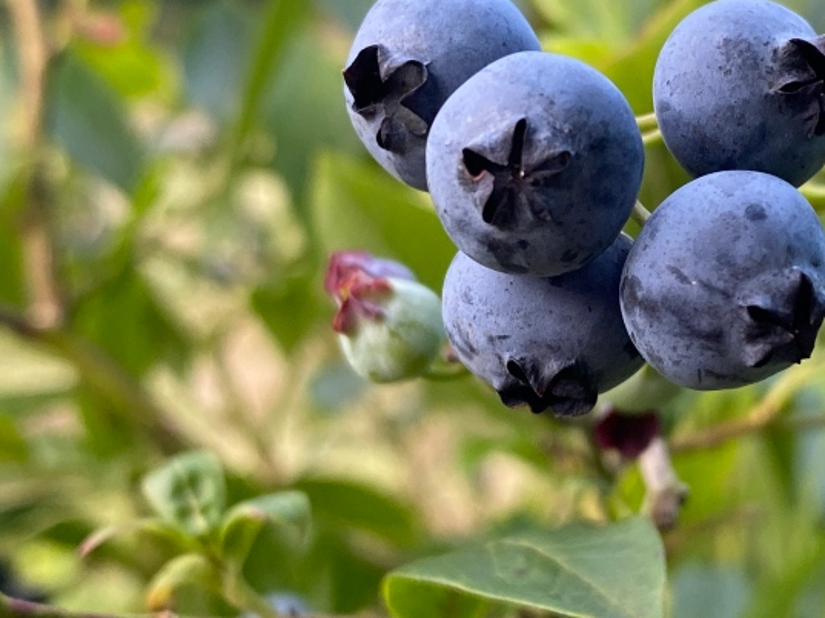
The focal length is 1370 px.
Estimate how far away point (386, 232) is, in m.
0.15
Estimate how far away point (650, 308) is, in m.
0.09
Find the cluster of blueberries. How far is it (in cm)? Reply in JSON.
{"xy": [581, 188], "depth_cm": 8.8}
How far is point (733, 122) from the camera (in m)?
0.10
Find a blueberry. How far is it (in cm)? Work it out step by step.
Position in the image: (535, 165)
Endpoints: (498, 269), (572, 59)
Size in pixels = √((572 - 498)² + (269 - 59)²) = 223 px
Actual size ≈ 1.4 cm
Depth = focal length · actual size / size in pixels = 1370 · 1.4 / 223 = 8.6 cm
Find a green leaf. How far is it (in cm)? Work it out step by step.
Position in the image: (561, 571)
Endpoints: (386, 577), (665, 580)
Size in pixels = √((665 - 386)² + (580 - 577)²) = 279 px
Actual size ≈ 2.0 cm
Depth = focal length · actual size / size in pixels = 1370 · 2.0 / 279 = 9.8 cm
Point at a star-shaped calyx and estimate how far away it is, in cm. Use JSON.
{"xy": [512, 172], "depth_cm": 8.7}
